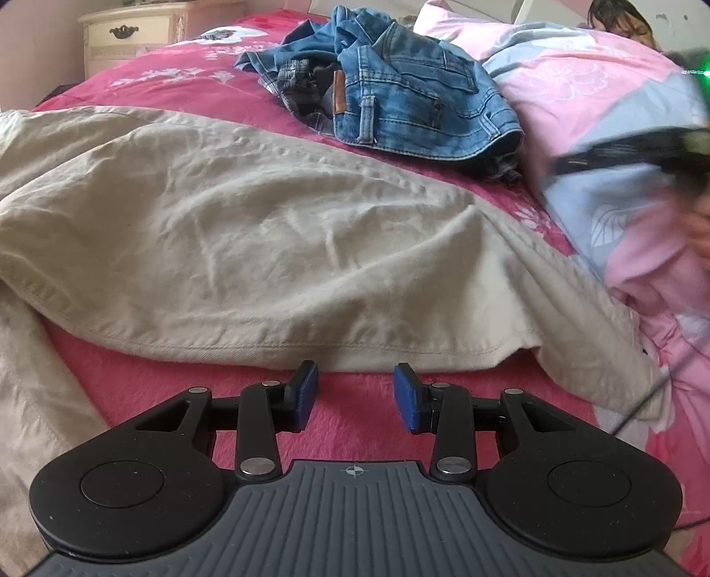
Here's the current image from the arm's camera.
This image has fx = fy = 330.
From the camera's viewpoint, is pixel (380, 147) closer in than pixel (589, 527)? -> no
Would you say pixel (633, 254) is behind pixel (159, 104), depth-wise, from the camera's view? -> no
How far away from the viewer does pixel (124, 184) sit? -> It's about 195 millimetres away.
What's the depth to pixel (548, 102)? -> Estimated at 340 millimetres.
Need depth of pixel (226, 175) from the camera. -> It's 235 millimetres away.
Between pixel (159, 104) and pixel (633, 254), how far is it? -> My estimate is 538 millimetres.
